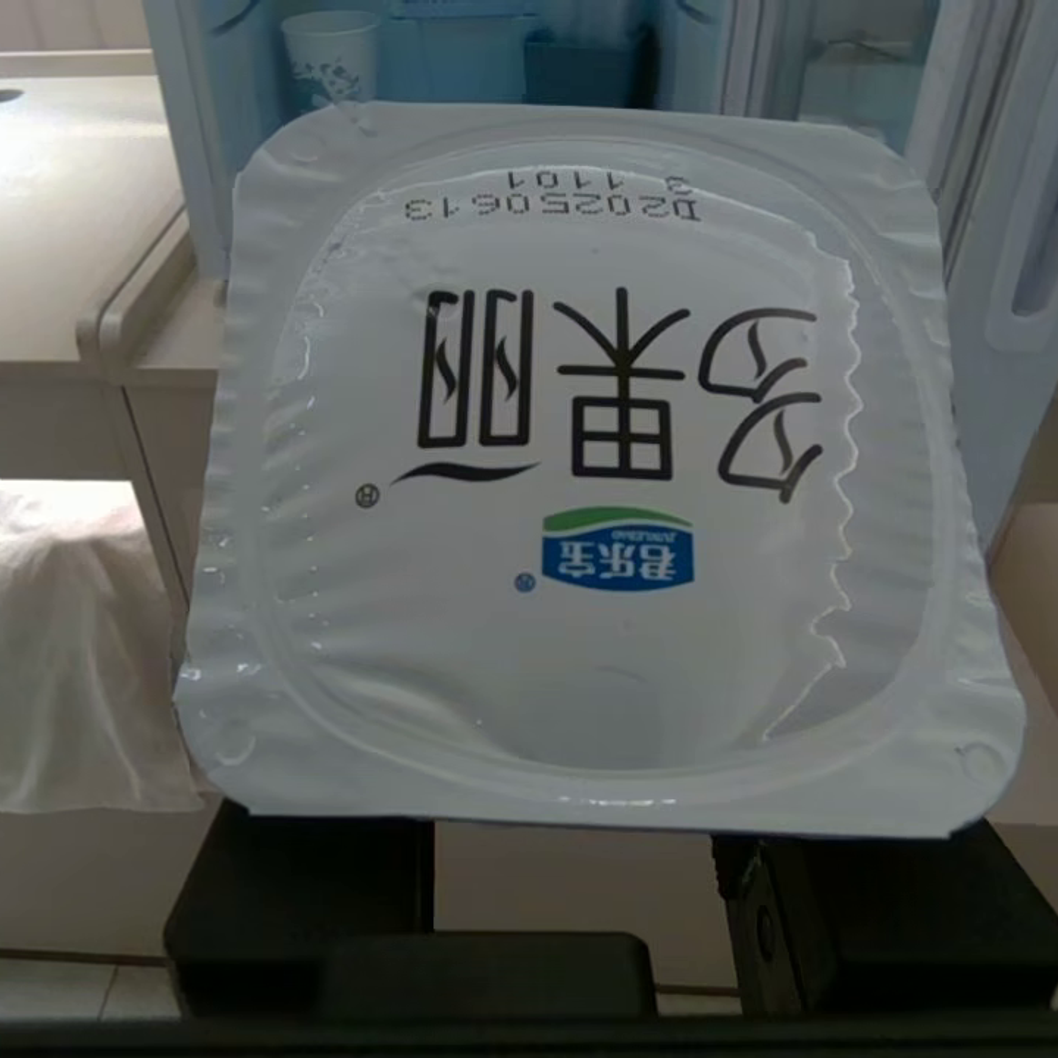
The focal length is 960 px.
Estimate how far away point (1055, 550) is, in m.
1.002
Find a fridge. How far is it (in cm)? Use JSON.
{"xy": [1010, 90], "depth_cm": 23.0}
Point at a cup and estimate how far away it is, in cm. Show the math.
Location: (325, 63)
Edges: (289, 65), (374, 49)
Size in the image = √((374 − 289)² + (65 − 49)²) = 86 px
Physical size ≈ 6.4 cm
Distance = focal length × physical size / size in the image = 960 × 6.4 / 86 = 71.4 cm
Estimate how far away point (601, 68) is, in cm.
69.7
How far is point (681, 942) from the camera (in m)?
1.075
